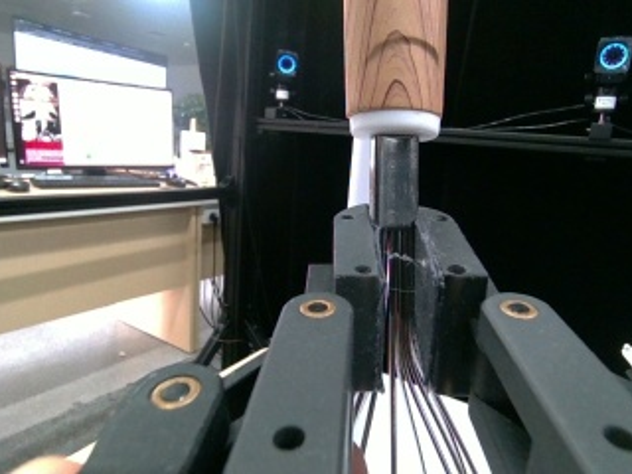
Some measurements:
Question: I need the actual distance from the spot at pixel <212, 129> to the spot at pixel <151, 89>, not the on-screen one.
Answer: 0.77 m

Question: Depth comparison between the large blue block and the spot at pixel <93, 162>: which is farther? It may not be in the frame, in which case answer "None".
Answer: None

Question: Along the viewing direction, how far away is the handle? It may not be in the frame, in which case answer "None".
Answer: 0.10 m

